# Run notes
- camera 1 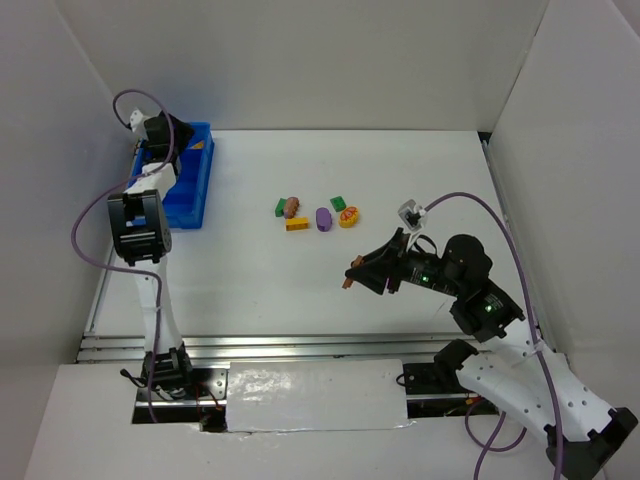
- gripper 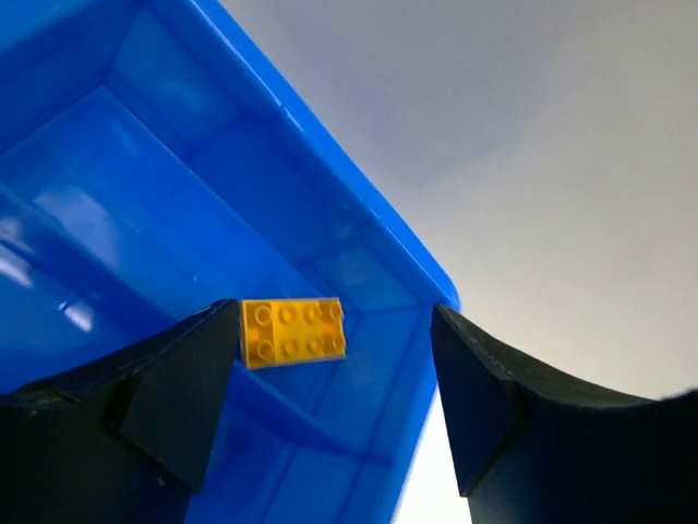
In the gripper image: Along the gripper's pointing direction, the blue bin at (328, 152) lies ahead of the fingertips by 6.3 cm.
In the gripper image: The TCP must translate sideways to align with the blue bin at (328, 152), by 0.3 cm to the left.
